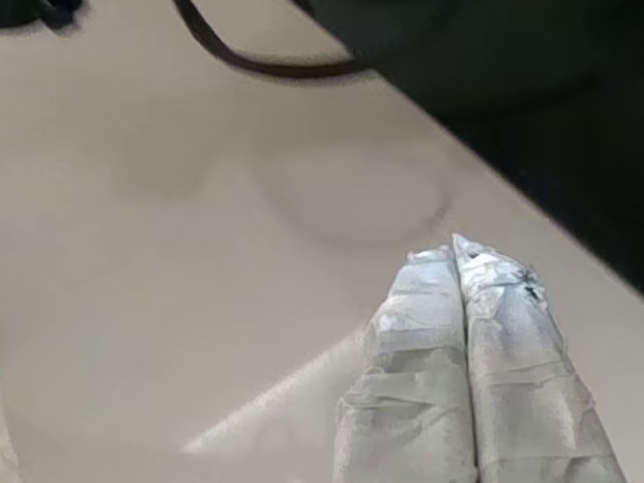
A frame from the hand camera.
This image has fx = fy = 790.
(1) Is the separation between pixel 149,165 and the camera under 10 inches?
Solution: no
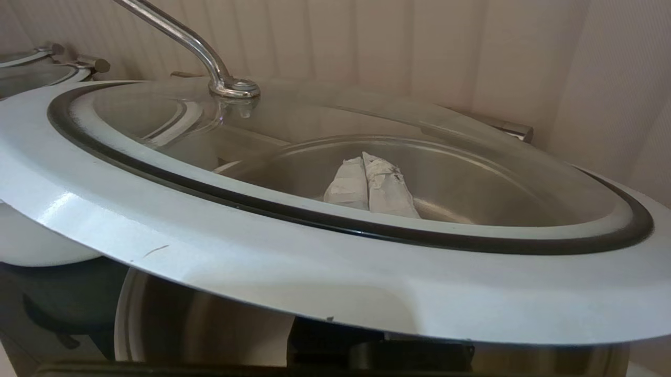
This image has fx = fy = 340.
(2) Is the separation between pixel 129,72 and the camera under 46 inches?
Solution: yes
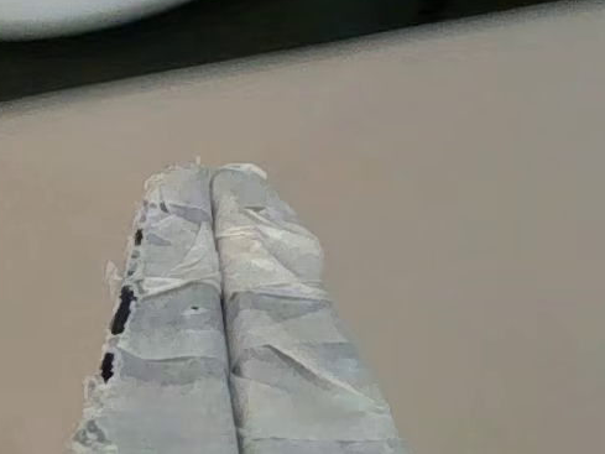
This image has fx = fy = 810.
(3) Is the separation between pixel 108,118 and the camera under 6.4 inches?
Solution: no
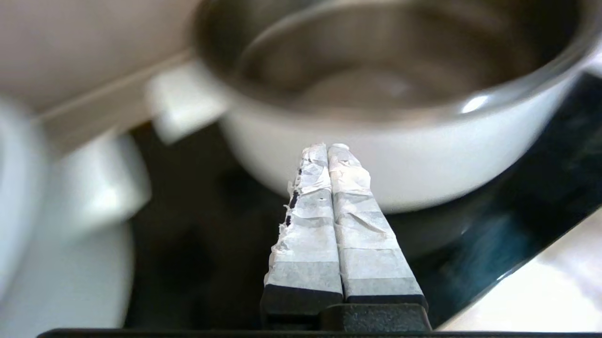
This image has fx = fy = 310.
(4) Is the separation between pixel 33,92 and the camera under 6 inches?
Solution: no
